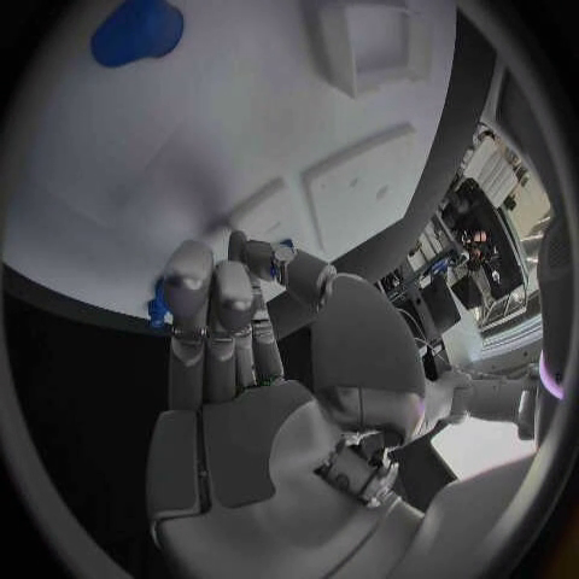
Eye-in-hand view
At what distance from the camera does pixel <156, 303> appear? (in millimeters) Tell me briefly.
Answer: The range from the camera to pixel <156, 303> is 140 mm.
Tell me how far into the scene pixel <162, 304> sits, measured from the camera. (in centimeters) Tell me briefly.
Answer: The camera is separated from pixel <162, 304> by 14 cm.
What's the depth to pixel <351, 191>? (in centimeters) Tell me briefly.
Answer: The camera sees pixel <351, 191> at a depth of 13 cm.
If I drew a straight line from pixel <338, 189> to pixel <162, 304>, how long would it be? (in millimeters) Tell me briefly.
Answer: A straight line from pixel <338, 189> to pixel <162, 304> would be 187 mm long.
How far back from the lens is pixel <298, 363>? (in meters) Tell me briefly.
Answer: Looking through the camera, pixel <298, 363> is about 1.95 m away.
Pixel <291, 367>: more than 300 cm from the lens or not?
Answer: No.
